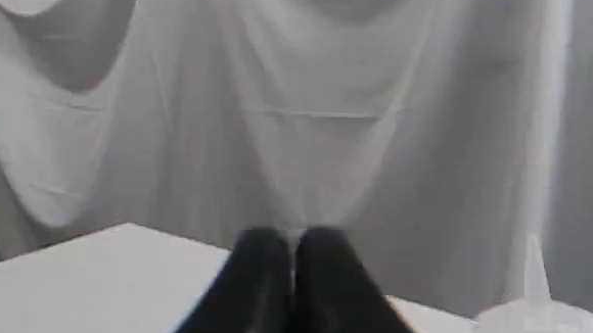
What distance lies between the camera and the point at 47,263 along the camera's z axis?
0.987m

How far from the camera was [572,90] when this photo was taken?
971 mm

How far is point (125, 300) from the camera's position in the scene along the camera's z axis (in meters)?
0.880

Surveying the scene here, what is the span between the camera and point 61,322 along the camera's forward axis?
0.834m

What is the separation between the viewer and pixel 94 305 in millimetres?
870

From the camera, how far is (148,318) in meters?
0.836

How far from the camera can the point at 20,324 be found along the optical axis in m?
0.830

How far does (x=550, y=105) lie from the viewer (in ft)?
3.201
